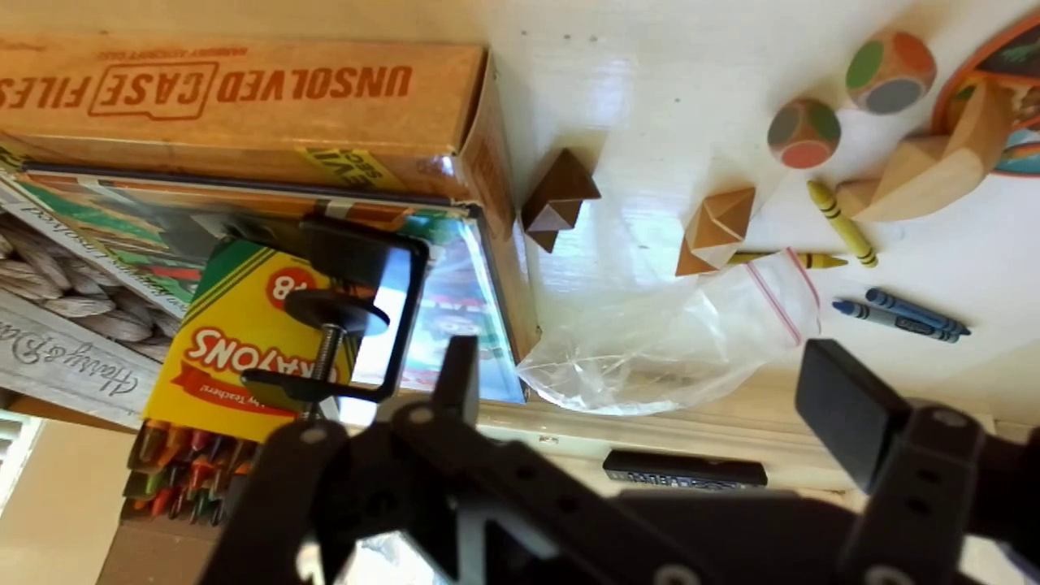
Question: In this photo, which way should my eyes move to go from the black clamp to the larger pale stone at [934, 166], right or left? Answer in JSON.
Answer: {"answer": "right"}

Question: If you nudge a selection box from the larger pale stone at [934, 166] to the dark brown stone at [562, 194] on this image using arrow keys, do you press right or left? Answer in JSON.
Answer: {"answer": "left"}

Question: To drag a selection box from the center of the black clamp to the center of the dark brown stone at [562, 194] in top-origin pixel coordinates, would the y displacement be positive or negative? Answer in JSON.
Answer: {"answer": "negative"}

